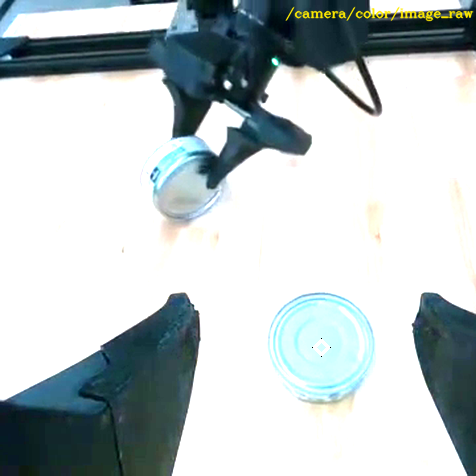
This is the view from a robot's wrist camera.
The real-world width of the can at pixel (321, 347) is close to 8 cm.
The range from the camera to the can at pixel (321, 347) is 35 cm.
